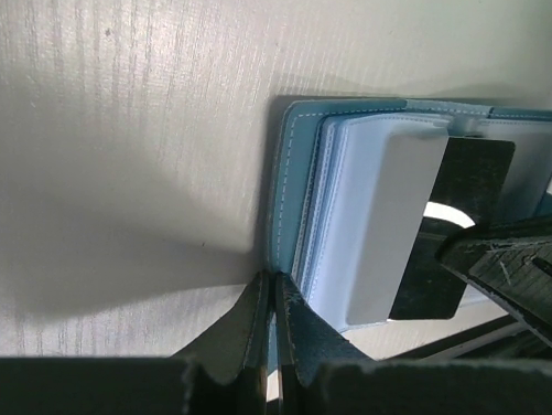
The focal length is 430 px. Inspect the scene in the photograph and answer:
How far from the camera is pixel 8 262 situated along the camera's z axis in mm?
100

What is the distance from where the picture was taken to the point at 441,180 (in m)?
0.165

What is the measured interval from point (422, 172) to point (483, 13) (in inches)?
2.54

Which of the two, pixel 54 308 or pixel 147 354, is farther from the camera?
pixel 147 354

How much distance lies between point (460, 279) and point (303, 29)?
0.133 m

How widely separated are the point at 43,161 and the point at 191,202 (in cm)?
3.9

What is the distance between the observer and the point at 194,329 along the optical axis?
0.143 metres

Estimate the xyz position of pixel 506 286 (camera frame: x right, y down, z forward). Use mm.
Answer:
(95, 32, 175)

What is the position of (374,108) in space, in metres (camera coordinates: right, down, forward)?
(0.032, -0.032, 0.143)

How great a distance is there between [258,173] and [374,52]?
54 millimetres

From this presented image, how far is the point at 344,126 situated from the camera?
0.134 metres

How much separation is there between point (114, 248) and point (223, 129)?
43 mm

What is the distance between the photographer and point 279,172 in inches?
5.23

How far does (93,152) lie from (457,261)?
0.145m

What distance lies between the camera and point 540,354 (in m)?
0.378

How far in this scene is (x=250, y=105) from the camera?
12.2cm

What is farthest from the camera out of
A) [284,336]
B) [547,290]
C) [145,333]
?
[547,290]

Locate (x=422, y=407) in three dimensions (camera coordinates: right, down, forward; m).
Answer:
(0.011, 0.014, 0.030)

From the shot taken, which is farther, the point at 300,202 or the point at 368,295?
the point at 368,295

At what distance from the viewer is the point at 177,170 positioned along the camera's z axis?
0.116 meters

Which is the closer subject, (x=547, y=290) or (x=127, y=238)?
(x=127, y=238)

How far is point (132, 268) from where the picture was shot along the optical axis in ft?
0.393

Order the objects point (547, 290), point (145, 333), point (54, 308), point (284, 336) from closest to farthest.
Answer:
point (284, 336), point (54, 308), point (145, 333), point (547, 290)
